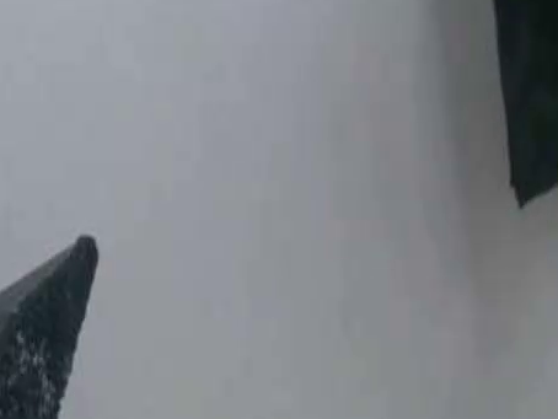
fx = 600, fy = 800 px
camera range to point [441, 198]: 49 cm
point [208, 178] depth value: 48 cm
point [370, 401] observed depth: 51 cm
